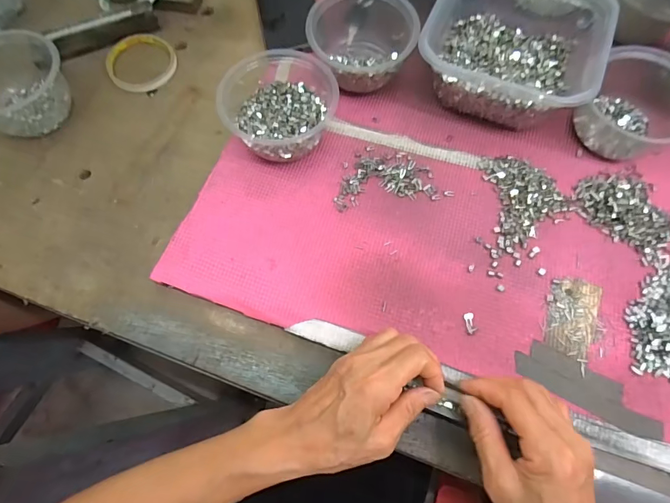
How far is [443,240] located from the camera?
15.67 inches

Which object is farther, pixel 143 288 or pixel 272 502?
pixel 272 502

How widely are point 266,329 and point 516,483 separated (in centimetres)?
22.8

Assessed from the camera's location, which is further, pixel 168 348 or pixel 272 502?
pixel 272 502

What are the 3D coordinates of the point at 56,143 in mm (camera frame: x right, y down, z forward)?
(-315, -123, 459)

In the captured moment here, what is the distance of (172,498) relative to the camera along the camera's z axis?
0.903 feet

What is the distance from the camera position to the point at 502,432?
28.7 centimetres

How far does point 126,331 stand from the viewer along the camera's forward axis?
376 mm

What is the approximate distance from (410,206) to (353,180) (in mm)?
65

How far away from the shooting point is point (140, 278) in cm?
39.5

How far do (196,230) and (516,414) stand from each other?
0.32 m

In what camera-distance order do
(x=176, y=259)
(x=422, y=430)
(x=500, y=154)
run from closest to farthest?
(x=422, y=430)
(x=176, y=259)
(x=500, y=154)

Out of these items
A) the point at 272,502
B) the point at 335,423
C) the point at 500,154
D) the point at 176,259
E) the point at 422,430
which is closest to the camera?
the point at 335,423

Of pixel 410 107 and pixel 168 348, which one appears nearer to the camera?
pixel 168 348

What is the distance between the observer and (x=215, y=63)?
501 mm

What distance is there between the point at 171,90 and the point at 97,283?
0.807 ft

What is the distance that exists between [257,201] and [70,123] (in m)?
0.25

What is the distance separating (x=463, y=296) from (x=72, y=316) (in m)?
0.36

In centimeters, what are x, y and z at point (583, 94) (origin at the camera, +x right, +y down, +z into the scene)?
(23.4, -14.8, 38.3)

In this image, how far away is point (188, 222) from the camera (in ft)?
1.34

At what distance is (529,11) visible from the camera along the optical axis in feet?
1.54

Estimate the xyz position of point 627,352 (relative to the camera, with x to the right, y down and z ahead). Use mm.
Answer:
(254, 88, 353)

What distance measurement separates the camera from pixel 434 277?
1.257 feet
